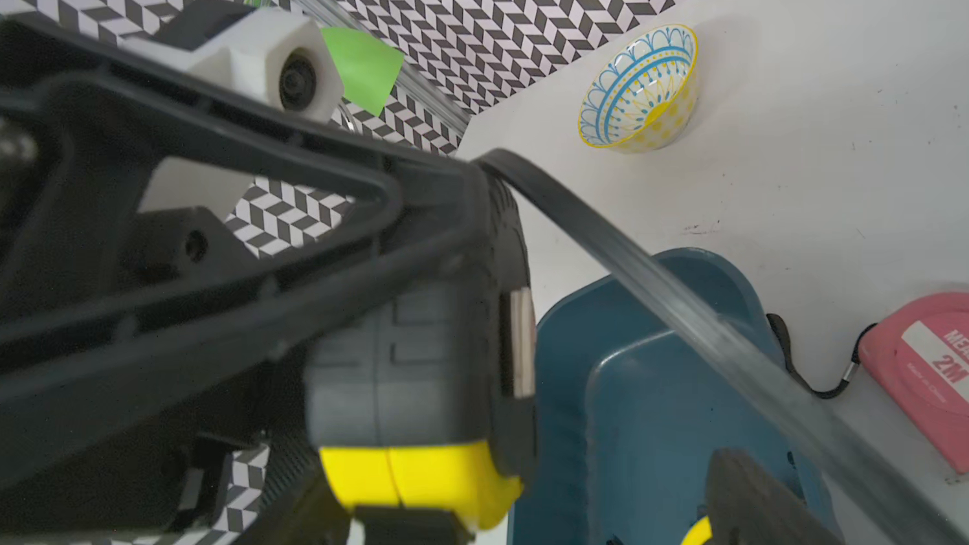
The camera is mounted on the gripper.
The side offset from the fingertips to the small pink tape measure @ (968, 362) works out to 186 millimeters right.
Looking down the gripper's axis, the fingertips are behind the small pink tape measure @ (968, 362) by 72 millimeters.
